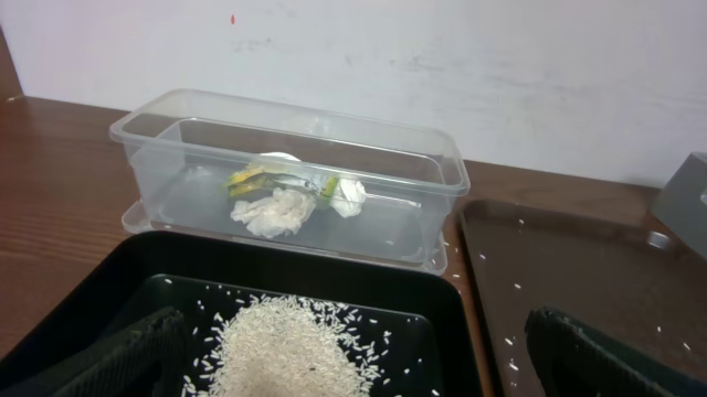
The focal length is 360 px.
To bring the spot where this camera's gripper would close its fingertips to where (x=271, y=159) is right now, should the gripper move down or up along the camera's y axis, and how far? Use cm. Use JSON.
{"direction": "up", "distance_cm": 6.8}

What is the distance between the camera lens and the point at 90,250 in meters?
0.326

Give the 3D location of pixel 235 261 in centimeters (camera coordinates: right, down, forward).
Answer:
(-10.3, 5.4, 30.7)

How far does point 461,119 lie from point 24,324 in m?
0.589

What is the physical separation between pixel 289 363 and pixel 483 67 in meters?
0.510

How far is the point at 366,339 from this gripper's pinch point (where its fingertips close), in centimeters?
20.7

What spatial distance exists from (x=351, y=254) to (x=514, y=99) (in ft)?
1.346

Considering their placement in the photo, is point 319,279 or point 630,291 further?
point 630,291

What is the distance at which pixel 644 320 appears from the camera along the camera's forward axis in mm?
346

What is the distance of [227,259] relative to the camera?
307 mm

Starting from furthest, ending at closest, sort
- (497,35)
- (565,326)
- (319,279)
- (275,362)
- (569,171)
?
(569,171) → (497,35) → (319,279) → (275,362) → (565,326)

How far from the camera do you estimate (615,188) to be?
0.617 m

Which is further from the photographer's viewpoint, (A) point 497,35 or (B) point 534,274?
(A) point 497,35

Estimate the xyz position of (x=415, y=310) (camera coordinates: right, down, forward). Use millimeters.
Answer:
(52, 97, 312)

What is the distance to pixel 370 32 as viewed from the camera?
0.538 m

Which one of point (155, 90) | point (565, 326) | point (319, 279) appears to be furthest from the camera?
point (155, 90)

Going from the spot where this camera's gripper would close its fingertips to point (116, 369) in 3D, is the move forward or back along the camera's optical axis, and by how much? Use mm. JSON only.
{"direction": "back", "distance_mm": 27}

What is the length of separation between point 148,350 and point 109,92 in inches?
26.23

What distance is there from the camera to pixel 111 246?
13.14 inches

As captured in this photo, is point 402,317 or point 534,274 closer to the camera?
point 402,317

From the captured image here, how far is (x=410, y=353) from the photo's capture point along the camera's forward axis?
28.1cm

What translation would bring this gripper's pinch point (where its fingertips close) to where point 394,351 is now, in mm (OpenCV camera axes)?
(31, 85, 185)

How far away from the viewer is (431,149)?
1.383ft

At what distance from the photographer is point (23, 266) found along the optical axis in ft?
0.988

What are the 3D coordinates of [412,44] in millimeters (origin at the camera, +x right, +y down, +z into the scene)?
(87, -237, 546)

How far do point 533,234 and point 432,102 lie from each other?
0.267 meters

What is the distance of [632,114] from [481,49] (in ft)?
0.953
